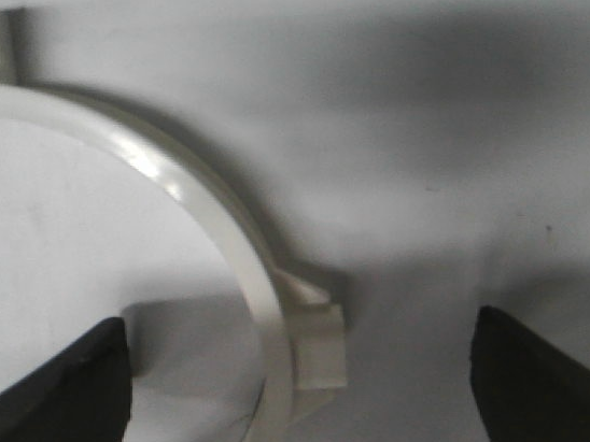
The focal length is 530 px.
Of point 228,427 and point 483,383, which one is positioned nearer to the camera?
point 483,383

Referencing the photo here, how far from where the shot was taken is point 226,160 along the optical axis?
0.415 ft

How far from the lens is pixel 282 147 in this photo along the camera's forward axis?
0.126 metres

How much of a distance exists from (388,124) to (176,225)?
57mm

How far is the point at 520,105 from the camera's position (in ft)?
0.414

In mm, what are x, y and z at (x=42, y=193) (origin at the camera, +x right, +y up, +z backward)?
(-59, 7, -126)

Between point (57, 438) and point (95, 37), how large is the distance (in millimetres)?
84

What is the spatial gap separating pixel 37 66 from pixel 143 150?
3.7 centimetres

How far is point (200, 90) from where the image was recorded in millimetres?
123

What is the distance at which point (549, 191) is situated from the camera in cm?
13.0

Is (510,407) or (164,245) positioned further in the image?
(164,245)

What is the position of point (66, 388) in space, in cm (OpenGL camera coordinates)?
(-3.7, -2.7, -8.8)

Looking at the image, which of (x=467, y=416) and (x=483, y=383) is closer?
(x=483, y=383)

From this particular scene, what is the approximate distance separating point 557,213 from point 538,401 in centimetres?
5.7

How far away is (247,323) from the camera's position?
13.4 cm

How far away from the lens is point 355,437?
0.460 feet

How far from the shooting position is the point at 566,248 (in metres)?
0.133

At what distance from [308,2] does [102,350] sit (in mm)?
86

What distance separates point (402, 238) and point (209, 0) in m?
0.072

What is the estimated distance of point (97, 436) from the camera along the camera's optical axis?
9.9 centimetres

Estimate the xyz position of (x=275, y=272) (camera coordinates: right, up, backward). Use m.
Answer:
(-0.005, -0.012, -0.120)
